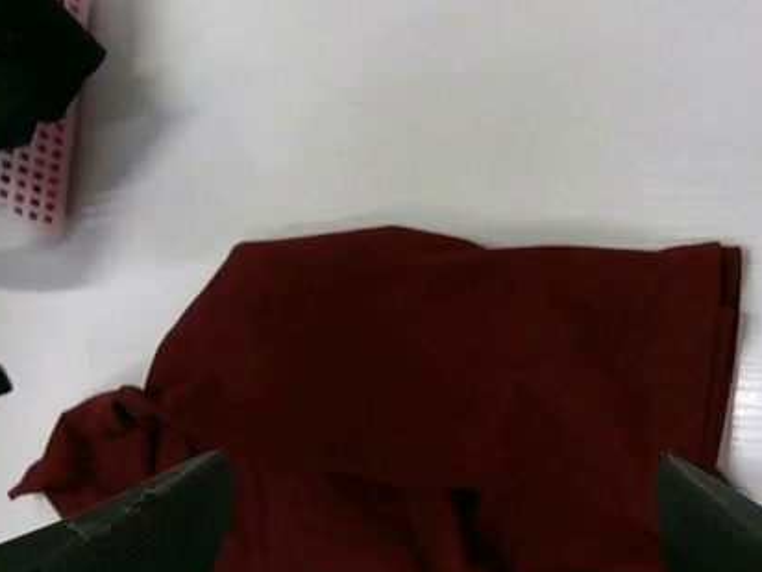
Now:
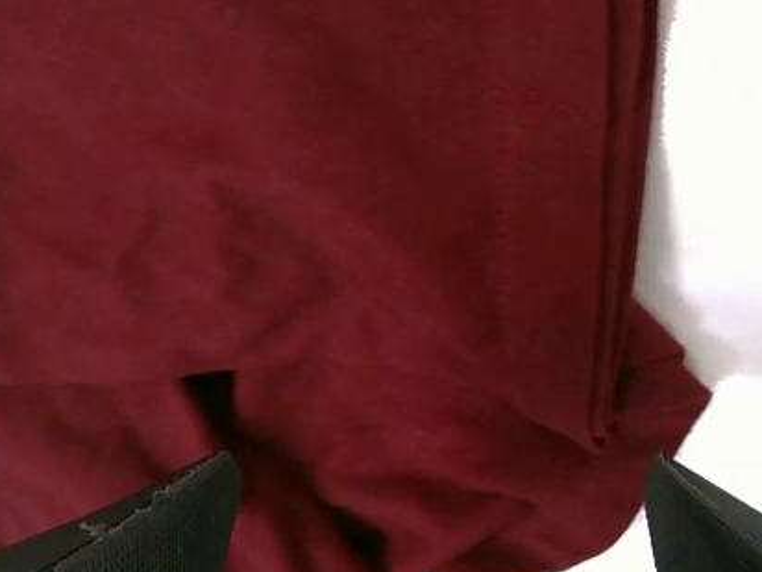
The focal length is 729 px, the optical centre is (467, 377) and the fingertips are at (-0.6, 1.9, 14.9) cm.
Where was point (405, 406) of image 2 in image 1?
[574, 526]
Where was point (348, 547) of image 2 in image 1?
out of view
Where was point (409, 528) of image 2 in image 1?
out of view
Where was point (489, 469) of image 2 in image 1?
[625, 562]
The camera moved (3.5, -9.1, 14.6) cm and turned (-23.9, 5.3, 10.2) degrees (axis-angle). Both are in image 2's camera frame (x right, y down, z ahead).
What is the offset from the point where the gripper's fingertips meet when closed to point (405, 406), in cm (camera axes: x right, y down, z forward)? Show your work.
In image 1: (574, 526)
Lens distortion: small
Without the rotation = (574, 526) rotated by (23.9, -5.3, -10.2) degrees = (503, 203)
Parallax in y = 203 - 406 = -203 px
Pixels from centre = 203 - 377 = -174 px
Depth = (focal length * move down - pixels from centre * move ahead) / parallax = (729 * (-9.1) - (-174) * 14.6) / (-203) = (-6633.9 - (-2540.4)) / (-203) = -4093.5 / (-203) = 20.2 cm
Right of the camera = (x - centre x) * depth / focal length = (405 - 467) * 20.2 / 729 = -1.7 cm
Down from the camera = (y - centre y) * depth / focal length = (406 - 377) * 20.2 / 729 = 0.8 cm
From the fingertips = (right, down, depth) - fingertips = (-1.7, 0.8, 20.2) - (-0.6, 1.9, 14.9) = (-1.1, -1.1, 5.3) cm
Would the fingertips close on that exact spot? no
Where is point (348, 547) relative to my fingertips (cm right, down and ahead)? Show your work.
In image 1: out of view, so can't triangulate
Estimated depth: about 21.4 cm
Right of the camera = (x - centre x) * depth / focal length = (348 - 467) * 21.4 / 729 = -3.5 cm
Down from the camera = (y - centre y) * depth / focal length = (547 - 377) * 21.4 / 729 = 5.0 cm
From the fingertips = (right, down, depth) - fingertips = (-3.5, 5.0, 21.4) - (-0.6, 1.9, 14.9) = (-2.9, 3.1, 6.5) cm
Would the fingertips close on that exact spot? no
